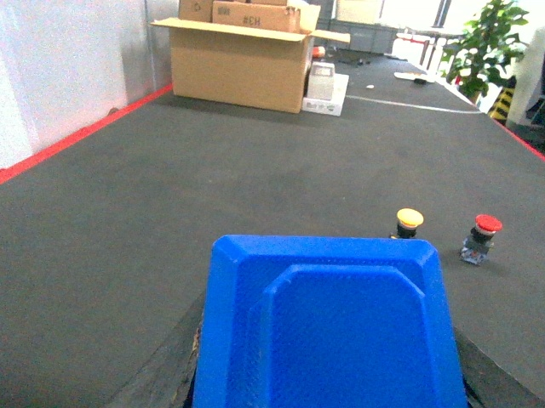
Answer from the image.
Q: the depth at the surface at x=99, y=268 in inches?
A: 19.3
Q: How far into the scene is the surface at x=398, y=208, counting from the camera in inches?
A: 27.9
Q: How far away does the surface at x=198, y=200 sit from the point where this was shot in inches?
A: 26.3
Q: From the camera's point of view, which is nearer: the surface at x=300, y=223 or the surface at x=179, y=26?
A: surface at x=300, y=223
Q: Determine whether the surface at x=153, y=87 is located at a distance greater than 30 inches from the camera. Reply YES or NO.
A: YES
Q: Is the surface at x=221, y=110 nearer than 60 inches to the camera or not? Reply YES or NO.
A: YES
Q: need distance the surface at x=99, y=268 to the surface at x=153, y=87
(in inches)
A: 38.2
